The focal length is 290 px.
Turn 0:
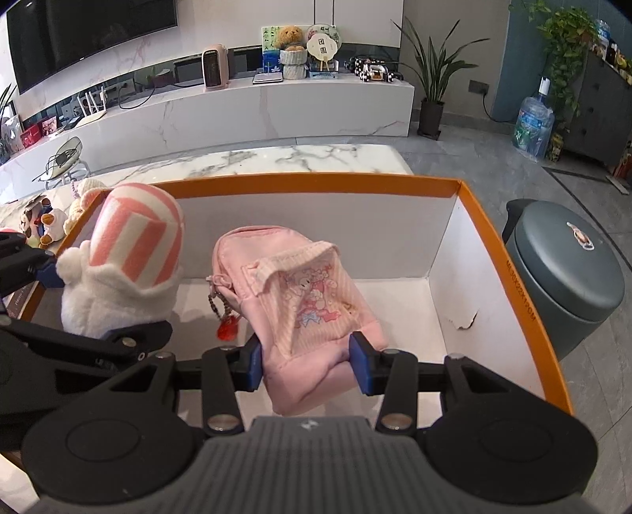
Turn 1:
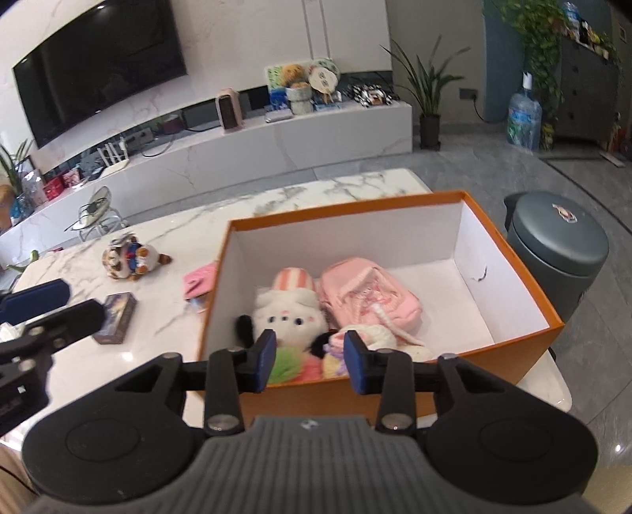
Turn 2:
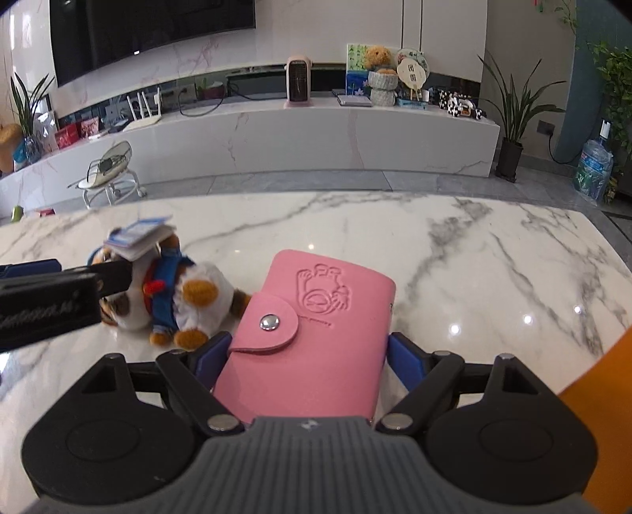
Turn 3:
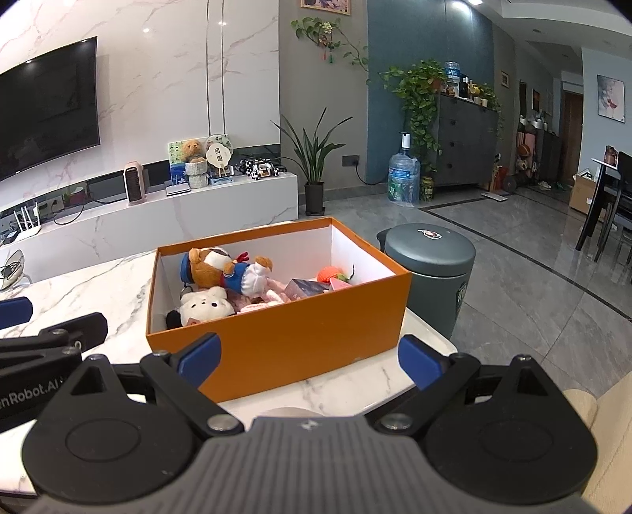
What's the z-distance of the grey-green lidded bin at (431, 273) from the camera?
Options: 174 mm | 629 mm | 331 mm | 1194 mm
629 mm
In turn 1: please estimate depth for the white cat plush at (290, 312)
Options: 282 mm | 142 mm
282 mm
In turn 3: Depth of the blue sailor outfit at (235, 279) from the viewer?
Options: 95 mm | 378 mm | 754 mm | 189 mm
378 mm
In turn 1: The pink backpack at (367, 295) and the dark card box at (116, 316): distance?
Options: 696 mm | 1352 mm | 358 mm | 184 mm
358 mm
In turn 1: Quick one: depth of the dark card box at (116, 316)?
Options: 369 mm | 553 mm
369 mm
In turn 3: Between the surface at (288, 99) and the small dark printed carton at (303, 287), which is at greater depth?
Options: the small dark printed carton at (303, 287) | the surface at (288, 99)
the surface at (288, 99)
